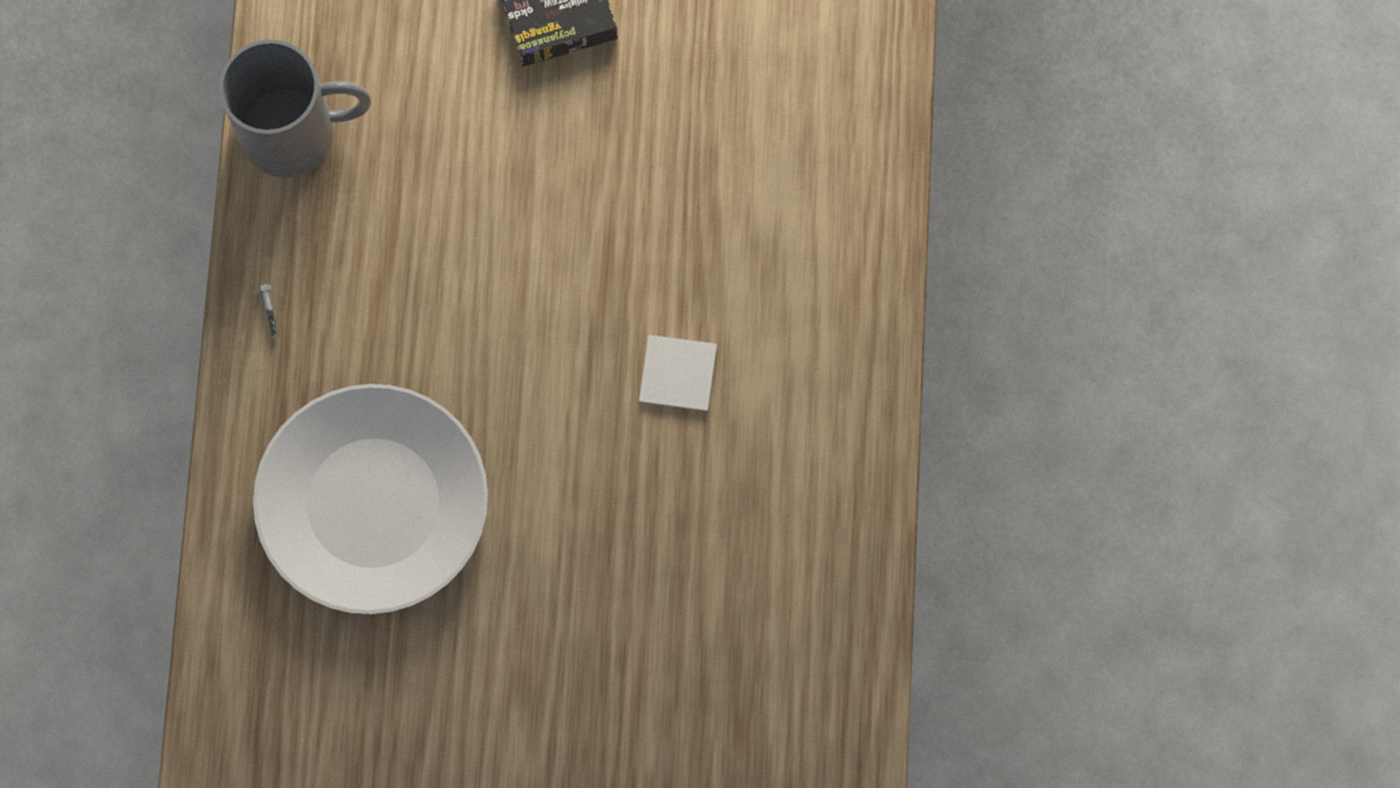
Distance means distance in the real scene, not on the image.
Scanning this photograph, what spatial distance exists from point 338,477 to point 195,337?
0.806 m

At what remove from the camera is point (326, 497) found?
7.780 ft

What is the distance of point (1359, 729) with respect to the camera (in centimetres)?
304.6

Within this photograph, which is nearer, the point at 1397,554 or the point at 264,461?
the point at 264,461

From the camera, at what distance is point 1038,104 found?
320.1 cm

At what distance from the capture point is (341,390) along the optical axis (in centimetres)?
237.1

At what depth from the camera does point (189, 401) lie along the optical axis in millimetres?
3116

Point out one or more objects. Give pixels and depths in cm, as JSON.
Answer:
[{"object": "bolt", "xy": [269, 308], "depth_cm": 240.4}, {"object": "mug", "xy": [277, 101], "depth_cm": 244.9}]

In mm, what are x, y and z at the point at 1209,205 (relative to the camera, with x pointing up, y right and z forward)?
(204, 551, 3176)

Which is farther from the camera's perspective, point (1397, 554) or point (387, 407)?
point (1397, 554)

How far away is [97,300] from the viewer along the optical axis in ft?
10.305

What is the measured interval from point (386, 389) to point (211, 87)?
3.057 feet

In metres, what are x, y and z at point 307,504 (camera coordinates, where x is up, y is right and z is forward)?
(-0.089, -0.316, 2.370)

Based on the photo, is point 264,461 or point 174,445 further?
point 174,445

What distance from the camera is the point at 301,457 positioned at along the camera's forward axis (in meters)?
2.372

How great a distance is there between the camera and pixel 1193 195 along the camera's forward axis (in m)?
3.179

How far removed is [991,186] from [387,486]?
1030mm

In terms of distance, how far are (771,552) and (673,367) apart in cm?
17.1
